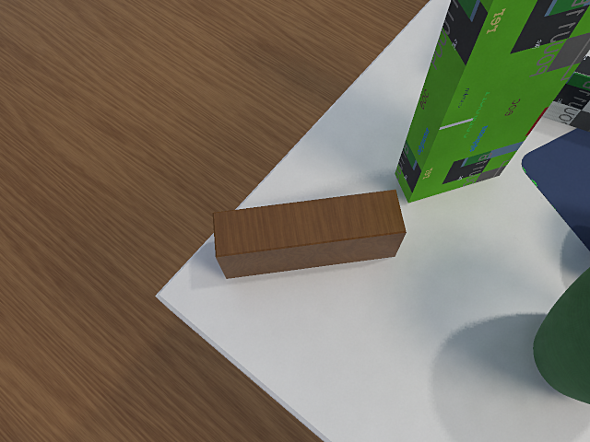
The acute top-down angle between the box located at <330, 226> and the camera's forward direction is 85°.
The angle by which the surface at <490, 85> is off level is 90°.
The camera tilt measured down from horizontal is 66°.
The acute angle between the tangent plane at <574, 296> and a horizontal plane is 85°.
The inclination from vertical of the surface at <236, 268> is 0°.
